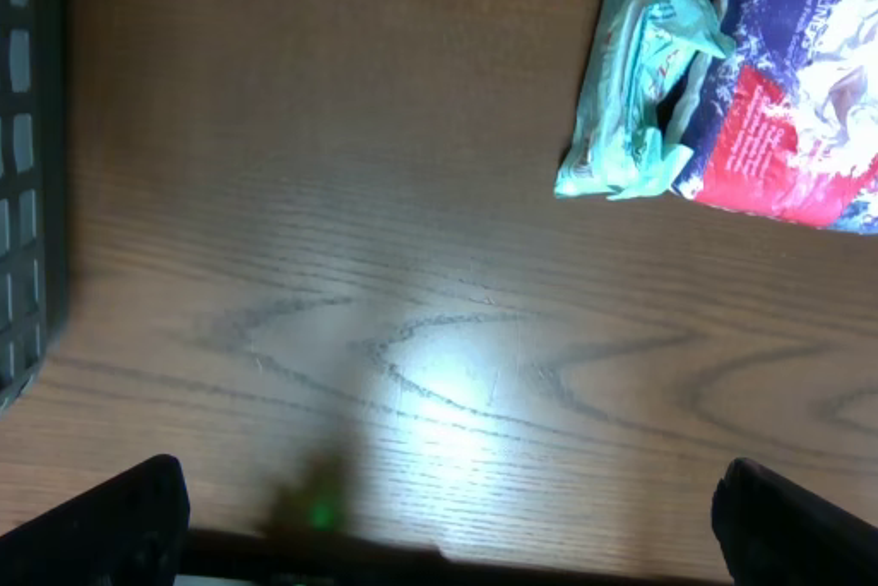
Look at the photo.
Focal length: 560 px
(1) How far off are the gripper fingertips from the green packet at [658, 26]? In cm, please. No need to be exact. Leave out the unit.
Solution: 24
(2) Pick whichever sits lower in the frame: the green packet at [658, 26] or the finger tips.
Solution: the finger tips
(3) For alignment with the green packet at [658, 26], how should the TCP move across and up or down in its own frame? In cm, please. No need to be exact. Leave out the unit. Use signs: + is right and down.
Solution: (9, -7)
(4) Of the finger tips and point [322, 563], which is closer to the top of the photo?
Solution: the finger tips
